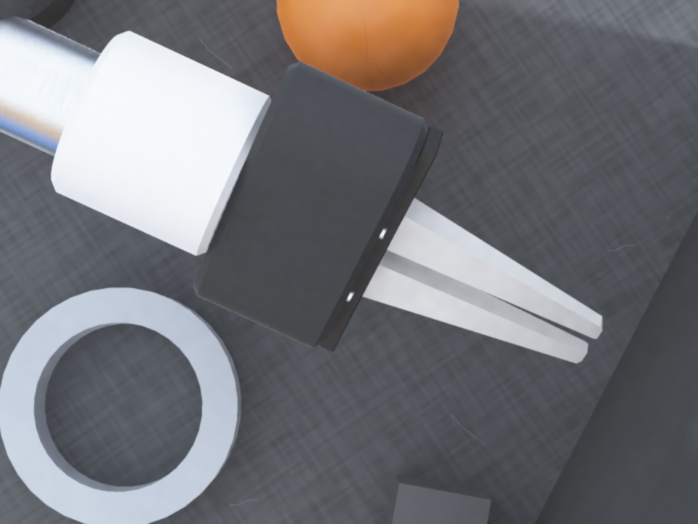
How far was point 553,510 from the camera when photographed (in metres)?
0.62

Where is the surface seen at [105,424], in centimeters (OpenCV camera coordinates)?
(-11.4, 7.6, 65.2)

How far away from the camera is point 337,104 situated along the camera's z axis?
52.1cm

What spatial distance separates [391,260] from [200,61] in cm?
16.3

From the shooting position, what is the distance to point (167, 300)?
2.072 feet

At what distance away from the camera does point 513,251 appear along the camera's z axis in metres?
0.66

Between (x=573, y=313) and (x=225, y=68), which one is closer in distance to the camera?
(x=573, y=313)

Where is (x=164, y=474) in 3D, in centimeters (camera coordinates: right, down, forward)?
(-8.6, 9.9, 65.1)

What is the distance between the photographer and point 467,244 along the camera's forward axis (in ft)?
1.81

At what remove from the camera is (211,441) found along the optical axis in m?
0.63

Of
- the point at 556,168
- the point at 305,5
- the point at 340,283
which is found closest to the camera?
the point at 340,283

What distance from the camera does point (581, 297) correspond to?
65.7cm

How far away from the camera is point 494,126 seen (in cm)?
66.2

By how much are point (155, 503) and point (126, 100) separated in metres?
0.20

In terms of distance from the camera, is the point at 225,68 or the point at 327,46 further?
the point at 225,68

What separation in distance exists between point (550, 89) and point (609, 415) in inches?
6.25

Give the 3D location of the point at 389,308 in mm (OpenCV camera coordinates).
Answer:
(19, 22, 656)

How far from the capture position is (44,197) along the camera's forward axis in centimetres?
65.8

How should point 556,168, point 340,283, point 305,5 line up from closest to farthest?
point 340,283 → point 305,5 → point 556,168

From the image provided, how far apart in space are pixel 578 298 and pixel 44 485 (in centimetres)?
26.0

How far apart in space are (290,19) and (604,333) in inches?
8.16

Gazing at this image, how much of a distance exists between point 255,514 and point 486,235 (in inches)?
6.66
